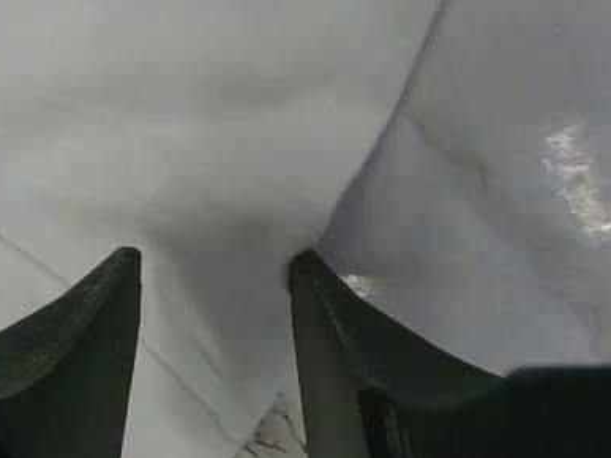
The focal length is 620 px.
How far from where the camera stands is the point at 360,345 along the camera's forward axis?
8.9 cm

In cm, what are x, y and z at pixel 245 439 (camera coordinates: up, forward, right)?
(-5.8, 17.6, -1.7)

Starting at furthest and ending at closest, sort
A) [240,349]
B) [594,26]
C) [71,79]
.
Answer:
[240,349] > [71,79] > [594,26]

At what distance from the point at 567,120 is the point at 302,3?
5.5 centimetres

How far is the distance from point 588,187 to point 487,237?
2.2 centimetres

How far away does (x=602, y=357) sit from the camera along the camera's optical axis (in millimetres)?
145

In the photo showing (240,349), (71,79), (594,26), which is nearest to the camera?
(594,26)

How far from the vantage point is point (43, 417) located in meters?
0.071

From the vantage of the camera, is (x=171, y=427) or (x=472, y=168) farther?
(x=171, y=427)

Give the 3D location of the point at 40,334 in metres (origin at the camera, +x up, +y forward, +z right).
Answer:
(-0.016, 0.090, -0.040)

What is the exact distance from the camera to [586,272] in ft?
0.445

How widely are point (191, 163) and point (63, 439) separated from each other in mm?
72

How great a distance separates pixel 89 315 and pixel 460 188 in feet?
0.257

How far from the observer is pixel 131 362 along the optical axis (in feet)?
0.412

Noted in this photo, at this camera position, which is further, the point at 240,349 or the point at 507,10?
the point at 240,349

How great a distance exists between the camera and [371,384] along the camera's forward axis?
70 millimetres

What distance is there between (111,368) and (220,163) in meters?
0.051

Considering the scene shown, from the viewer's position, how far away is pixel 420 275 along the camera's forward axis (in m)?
0.145

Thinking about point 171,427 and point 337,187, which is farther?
point 171,427

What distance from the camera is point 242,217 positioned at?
142mm

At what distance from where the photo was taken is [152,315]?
15.8 centimetres

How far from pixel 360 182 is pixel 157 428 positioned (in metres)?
0.092

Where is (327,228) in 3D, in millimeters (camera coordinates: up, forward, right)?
(0, 143, 5)
